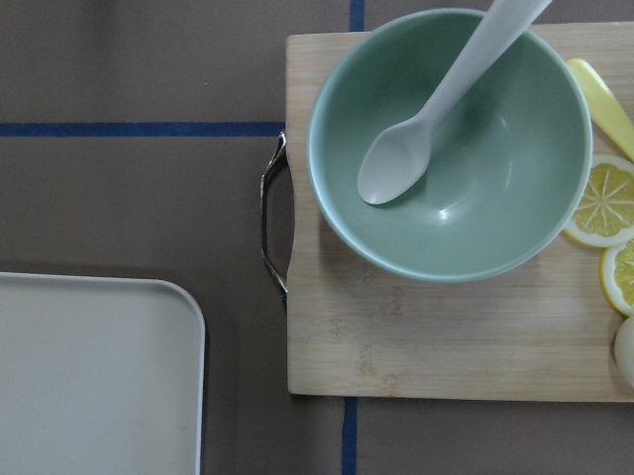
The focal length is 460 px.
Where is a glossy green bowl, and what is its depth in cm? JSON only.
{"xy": [498, 192], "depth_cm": 25.8}
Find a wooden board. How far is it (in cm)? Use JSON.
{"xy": [527, 333], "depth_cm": 28.9}
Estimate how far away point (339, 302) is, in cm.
29.8
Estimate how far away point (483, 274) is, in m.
0.22
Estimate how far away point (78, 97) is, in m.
0.33
